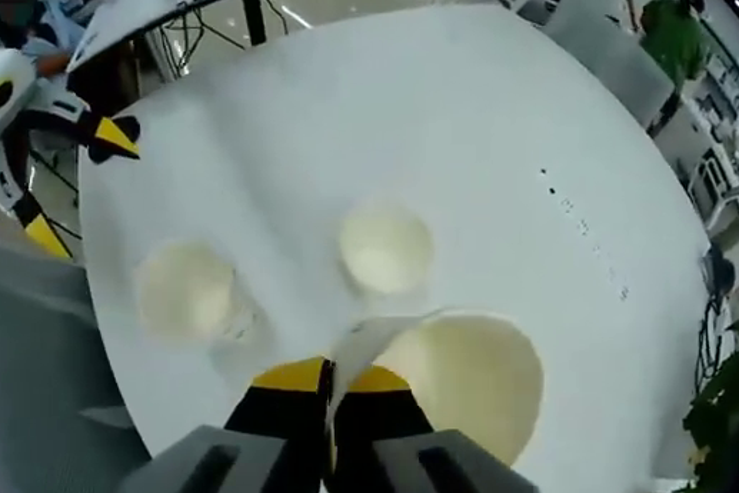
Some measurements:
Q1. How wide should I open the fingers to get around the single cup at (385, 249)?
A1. The real-world width of the single cup at (385, 249) is close to 6.9 cm.

